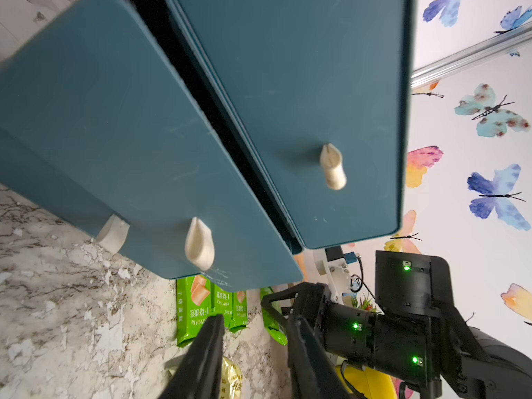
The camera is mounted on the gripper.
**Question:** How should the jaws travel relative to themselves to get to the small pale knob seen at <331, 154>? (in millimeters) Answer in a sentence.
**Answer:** The hand-frame displacement from the fingertips to the small pale knob seen at <331, 154> is 36 millimeters to the right, 54 millimeters up and 44 millimeters forward.

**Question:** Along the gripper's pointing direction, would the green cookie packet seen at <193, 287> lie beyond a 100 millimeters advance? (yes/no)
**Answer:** yes

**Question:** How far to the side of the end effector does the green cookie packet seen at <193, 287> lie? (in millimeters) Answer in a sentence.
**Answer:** The left-right offset of the green cookie packet seen at <193, 287> with respect to the end effector is 69 millimeters to the left.

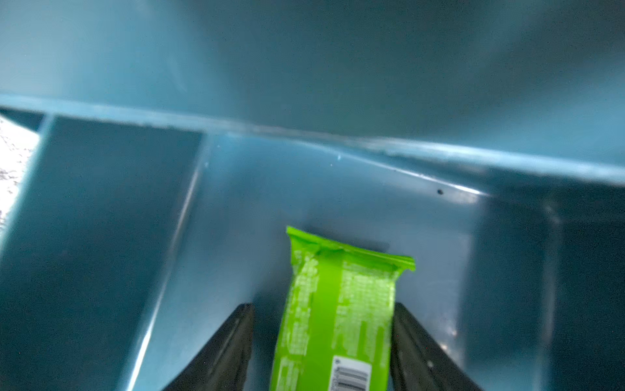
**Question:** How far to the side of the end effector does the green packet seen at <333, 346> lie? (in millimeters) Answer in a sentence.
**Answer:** The left-right offset of the green packet with respect to the end effector is 6 millimeters to the right.

